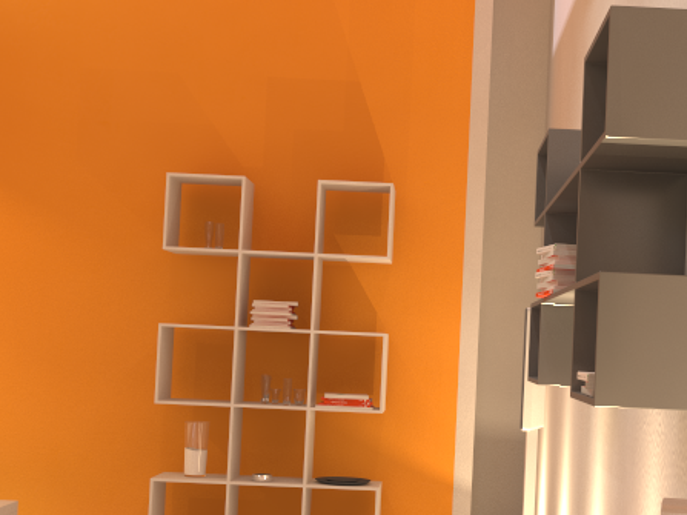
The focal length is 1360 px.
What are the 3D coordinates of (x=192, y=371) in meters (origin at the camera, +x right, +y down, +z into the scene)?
(-0.82, 0.62, 7.55)

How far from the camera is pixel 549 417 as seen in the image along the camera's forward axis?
662 centimetres

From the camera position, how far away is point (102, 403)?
24.8 feet

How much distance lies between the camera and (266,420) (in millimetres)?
7502

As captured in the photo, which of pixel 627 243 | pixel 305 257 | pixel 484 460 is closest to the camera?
pixel 627 243

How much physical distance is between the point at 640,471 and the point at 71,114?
486 centimetres

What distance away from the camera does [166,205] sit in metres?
7.21

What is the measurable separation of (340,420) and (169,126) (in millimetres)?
1868

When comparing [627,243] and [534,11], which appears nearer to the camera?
[627,243]

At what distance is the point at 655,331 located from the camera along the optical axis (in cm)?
261

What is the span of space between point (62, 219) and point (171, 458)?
144 cm

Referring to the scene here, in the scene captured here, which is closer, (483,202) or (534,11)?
(483,202)

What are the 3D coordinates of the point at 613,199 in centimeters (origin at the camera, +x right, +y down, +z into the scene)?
(62, -14, 311)

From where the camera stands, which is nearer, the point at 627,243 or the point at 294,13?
the point at 627,243

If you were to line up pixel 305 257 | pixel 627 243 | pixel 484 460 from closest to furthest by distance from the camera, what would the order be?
pixel 627 243
pixel 305 257
pixel 484 460

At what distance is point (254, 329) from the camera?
7.14 meters

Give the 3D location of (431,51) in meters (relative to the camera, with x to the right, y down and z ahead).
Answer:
(0.49, -1.14, 7.57)

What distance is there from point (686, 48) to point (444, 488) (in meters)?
5.05

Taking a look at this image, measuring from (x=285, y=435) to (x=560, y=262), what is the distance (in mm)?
3942

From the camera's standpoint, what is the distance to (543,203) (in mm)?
4626

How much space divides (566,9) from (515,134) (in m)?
1.35

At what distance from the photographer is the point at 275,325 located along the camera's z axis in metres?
7.15

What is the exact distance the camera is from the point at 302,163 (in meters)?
7.58
